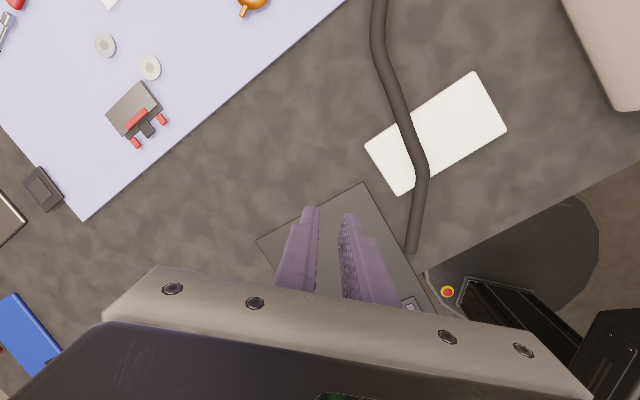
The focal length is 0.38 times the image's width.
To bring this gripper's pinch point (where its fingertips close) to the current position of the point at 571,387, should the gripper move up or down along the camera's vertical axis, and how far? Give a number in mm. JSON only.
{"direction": "down", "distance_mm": 25}

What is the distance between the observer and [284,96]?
40.2 cm

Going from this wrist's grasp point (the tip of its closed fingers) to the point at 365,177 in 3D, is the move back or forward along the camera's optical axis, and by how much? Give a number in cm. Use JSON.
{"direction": "forward", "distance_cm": 23.1}

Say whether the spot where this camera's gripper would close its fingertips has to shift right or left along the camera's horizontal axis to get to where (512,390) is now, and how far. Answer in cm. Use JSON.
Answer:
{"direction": "right", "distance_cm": 3.5}

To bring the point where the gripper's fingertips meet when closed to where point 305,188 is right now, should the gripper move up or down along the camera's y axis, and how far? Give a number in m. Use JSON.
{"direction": "up", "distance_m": 0.037}

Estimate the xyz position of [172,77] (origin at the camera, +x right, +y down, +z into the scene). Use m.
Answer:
(-0.235, -0.195, 0.409)

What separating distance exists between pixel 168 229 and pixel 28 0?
421mm

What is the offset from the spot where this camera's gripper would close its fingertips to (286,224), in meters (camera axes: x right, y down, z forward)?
(-0.064, 0.024, 0.260)

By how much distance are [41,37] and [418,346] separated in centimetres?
67.0

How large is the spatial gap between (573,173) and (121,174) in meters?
0.73

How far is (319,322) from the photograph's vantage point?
63 millimetres

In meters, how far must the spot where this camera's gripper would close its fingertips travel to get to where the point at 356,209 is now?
0.24

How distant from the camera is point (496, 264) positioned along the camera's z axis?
3.012 feet

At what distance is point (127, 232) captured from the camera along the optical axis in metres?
0.50

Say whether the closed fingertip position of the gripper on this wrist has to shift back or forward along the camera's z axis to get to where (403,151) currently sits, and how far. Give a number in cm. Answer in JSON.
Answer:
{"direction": "forward", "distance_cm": 20.3}

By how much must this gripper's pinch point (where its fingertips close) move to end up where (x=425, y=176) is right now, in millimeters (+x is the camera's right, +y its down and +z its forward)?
(151, -53, 198)

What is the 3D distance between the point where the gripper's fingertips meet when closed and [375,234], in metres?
0.26

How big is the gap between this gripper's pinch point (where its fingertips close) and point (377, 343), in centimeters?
12.6

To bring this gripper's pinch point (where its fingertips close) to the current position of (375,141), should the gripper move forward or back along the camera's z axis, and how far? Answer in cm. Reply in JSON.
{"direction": "forward", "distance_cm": 20.5}

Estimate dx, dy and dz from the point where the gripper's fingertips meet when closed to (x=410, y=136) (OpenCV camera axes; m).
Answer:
(0.125, -0.110, 0.187)
